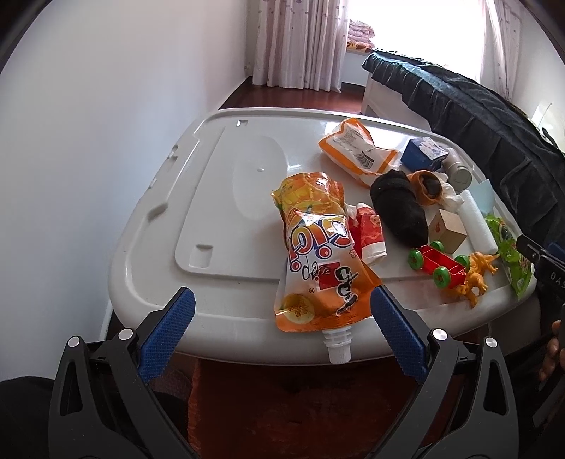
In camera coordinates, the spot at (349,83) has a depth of 67.0 inches.
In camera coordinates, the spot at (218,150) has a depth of 12.2 inches.
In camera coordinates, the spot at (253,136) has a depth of 13.4 inches.
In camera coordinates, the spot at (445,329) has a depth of 5.8 inches.
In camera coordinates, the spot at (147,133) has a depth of 20.1 inches.
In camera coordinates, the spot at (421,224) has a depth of 7.4 inches.
